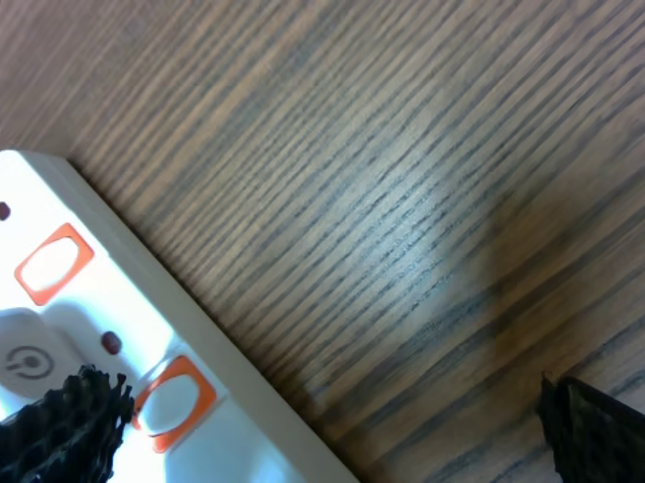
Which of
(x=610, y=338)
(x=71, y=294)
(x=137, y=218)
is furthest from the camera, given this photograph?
(x=137, y=218)

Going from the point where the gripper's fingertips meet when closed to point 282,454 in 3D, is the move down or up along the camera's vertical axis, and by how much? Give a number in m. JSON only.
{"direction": "down", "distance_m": 0.019}

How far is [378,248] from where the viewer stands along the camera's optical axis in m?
0.121

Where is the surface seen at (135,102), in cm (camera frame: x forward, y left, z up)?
(14.9, 6.3, 4.7)

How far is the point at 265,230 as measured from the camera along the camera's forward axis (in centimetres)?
13.3

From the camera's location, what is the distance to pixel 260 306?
13.3cm

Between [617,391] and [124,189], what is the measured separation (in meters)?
0.156

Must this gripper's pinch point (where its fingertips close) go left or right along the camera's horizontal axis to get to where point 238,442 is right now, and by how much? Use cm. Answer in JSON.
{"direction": "left", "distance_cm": 2.5}

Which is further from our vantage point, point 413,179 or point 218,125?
point 218,125

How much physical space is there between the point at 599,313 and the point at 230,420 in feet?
0.316

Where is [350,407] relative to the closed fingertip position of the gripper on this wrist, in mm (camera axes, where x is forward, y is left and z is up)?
(29, -4, -13)

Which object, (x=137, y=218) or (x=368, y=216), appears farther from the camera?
(x=137, y=218)

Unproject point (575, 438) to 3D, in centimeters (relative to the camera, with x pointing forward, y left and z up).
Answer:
(8.4, -5.1, -3.9)

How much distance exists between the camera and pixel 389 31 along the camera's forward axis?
0.120 metres

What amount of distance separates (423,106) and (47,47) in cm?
14.0

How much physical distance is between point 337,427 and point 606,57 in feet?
0.394

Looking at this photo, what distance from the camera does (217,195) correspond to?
13.8 cm

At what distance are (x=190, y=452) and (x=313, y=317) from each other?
0.155 feet

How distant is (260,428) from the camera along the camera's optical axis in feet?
0.369

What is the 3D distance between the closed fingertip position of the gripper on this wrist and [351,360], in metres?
0.029

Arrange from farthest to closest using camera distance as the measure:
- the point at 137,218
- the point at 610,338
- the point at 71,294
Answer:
1. the point at 137,218
2. the point at 71,294
3. the point at 610,338

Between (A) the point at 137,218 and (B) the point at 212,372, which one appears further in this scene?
(A) the point at 137,218

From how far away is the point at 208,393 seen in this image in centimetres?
11.6

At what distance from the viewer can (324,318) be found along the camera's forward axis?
0.126 metres

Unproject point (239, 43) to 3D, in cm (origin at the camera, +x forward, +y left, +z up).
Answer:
(13.5, 2.5, 6.1)

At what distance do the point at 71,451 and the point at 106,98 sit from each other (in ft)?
0.387

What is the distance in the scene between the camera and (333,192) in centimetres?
12.5
